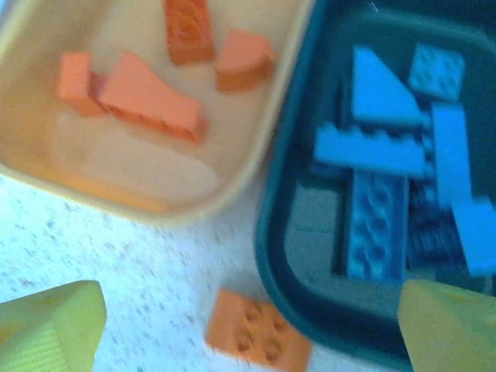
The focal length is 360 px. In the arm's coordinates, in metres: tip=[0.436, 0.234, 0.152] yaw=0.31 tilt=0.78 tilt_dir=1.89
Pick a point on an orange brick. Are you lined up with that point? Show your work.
Orange brick: at (247, 329)
Where the gripper would land if lowered straight down: (253, 290)
Offset right in the picture ≈ -0.003 m
Offset up in the picture ≈ -0.020 m
Picture right, in the arm's axes = (cos(yaw), sin(yaw)) = (cos(0.31), sin(0.31)) = (0.952, 0.305)
Picture up, in the arm's axes = (-sin(yaw), cos(yaw)) = (-0.305, 0.952)
Move = offset right · picture right + offset up · picture up = -0.003 · (0.952, 0.305) + (-0.020) · (-0.305, 0.952) = (0.003, -0.020) m
New position = tip + move = (0.436, 0.234) + (0.003, -0.020) = (0.439, 0.214) m
Length of the move = √(0.003² + (-0.020)²) = 0.02022 m
Lined up (within 0.02 m)? 0.02022 ≥ 0.02, so no
